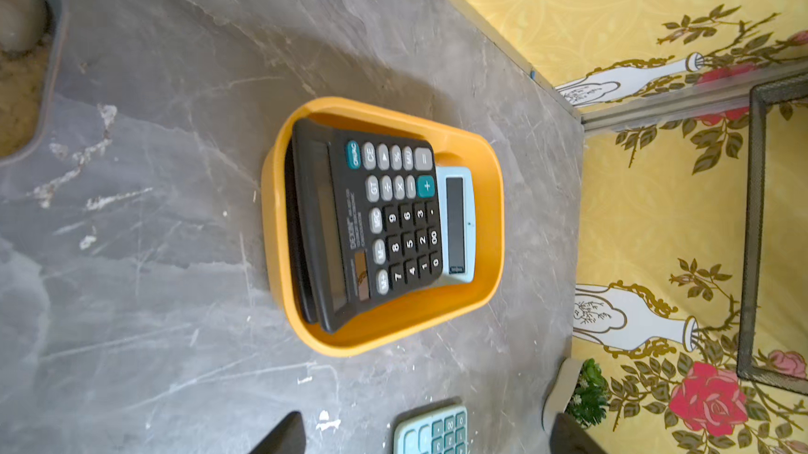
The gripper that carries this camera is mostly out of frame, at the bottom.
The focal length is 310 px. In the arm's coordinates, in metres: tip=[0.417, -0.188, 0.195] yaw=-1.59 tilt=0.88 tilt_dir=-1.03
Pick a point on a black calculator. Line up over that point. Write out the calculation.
Black calculator: at (375, 224)
Spot straight below the gripper: (239, 319)
Error right in the image ≈ 0.072 m
Error up in the image ≈ 0.064 m
Image right, in the arm's axes = (cos(yaw), sin(yaw)) = (cos(-1.59), sin(-1.59)) = (-0.019, -1.000)
Image up, in the arm's axes = (-sin(yaw), cos(yaw)) = (1.000, -0.019)
Move = error right * image right + error up * image up = 0.072 * (-0.019, -1.000) + 0.064 * (1.000, -0.019) = (0.063, -0.073) m
Target = tip + move = (0.417, -0.188) + (0.063, -0.073) = (0.480, -0.261) m
Distance to move = sqrt(0.063^2 + (-0.073)^2) = 0.096 m
Lined up already (within 0.02 m)? 0.096 >= 0.02, so no
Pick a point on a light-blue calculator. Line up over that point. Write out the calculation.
Light-blue calculator: at (457, 224)
Spot straight below the gripper: (239, 319)
Error right in the image ≈ 0.198 m
Error up in the image ≈ 0.068 m
Image right, in the arm's axes = (cos(yaw), sin(yaw)) = (cos(-1.59), sin(-1.59)) = (-0.019, -1.000)
Image up, in the arm's axes = (-sin(yaw), cos(yaw)) = (1.000, -0.019)
Move = error right * image right + error up * image up = 0.198 * (-0.019, -1.000) + 0.068 * (1.000, -0.019) = (0.064, -0.199) m
Target = tip + move = (0.417, -0.188) + (0.064, -0.199) = (0.481, -0.387) m
Distance to move = sqrt(0.064^2 + (-0.199)^2) = 0.209 m
Lined up already (within 0.02 m)? 0.209 >= 0.02, so no
